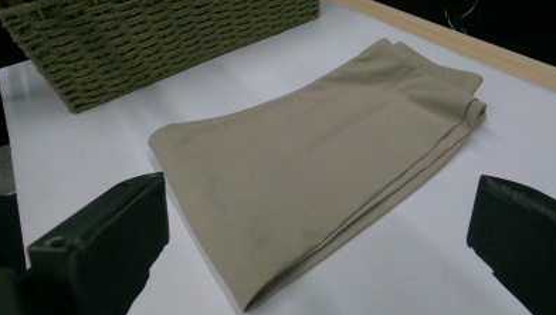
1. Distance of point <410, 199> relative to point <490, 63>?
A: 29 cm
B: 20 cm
A: 29 cm
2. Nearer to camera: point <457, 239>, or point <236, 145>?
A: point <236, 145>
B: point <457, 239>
B: point <457, 239>
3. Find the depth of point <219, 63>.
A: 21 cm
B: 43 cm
B: 43 cm
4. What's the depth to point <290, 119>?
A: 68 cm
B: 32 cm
B: 32 cm
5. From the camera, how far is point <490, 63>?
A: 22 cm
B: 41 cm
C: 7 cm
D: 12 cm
B: 41 cm
